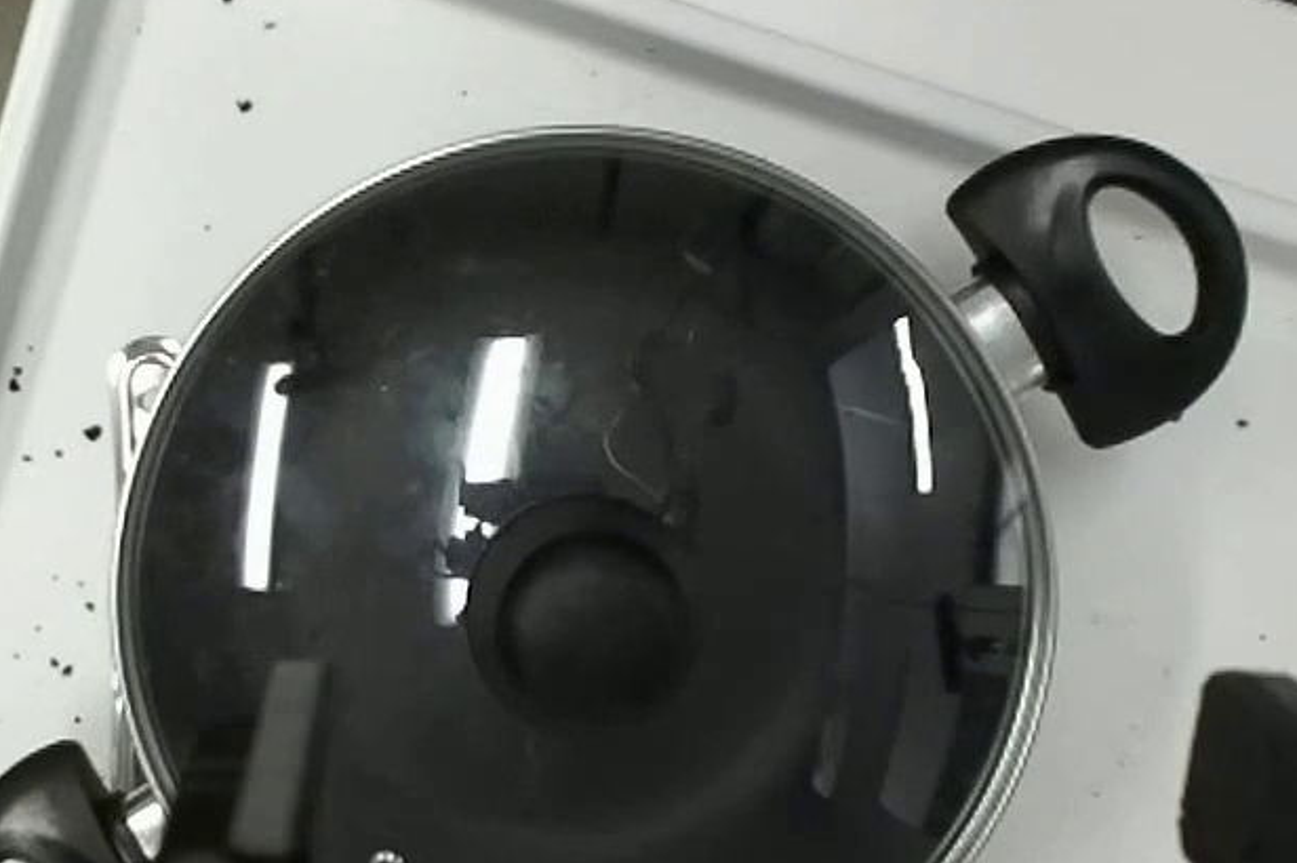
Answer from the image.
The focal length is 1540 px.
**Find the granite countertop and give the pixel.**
No granite countertop in view, so I can't say.

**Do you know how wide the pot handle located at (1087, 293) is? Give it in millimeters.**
About 58 mm across.

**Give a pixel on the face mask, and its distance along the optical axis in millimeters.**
This photo doesn't show any face mask.

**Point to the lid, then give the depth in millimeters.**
(742, 400), 465 mm

